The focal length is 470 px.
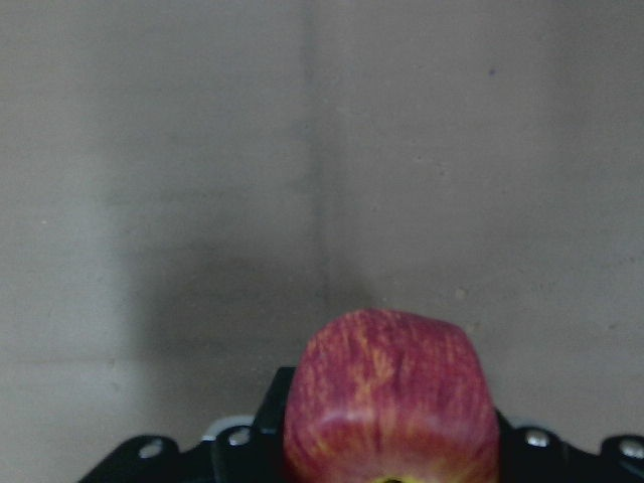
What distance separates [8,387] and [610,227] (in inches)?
9.55

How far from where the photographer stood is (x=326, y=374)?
11.8 centimetres

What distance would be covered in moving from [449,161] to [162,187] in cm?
10.4

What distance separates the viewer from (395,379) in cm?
11.3

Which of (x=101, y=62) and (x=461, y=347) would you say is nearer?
(x=461, y=347)

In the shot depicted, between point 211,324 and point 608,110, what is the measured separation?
0.527 ft

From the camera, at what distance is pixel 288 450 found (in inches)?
4.40

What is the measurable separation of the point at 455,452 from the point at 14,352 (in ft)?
0.584

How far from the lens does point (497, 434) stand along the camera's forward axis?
0.365 ft

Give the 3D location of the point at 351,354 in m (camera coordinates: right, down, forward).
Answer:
(0.005, 0.029, 0.120)

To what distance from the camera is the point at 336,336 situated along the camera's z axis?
5.06 inches

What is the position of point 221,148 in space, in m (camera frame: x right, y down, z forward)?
(-0.039, -0.033, 0.168)

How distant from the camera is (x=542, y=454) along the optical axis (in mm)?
102

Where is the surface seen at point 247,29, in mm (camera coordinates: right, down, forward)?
(-28, -72, 160)

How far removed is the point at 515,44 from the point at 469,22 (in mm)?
17

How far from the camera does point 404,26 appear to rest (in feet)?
0.513

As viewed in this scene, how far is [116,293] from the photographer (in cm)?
18.2

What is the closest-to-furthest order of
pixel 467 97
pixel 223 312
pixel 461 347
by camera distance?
pixel 461 347
pixel 467 97
pixel 223 312

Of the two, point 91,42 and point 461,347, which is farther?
point 91,42

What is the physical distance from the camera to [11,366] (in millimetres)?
192

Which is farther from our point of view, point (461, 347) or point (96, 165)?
point (96, 165)

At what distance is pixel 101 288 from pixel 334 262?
9.1cm

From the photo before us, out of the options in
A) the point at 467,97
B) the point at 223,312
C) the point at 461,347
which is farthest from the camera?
the point at 223,312
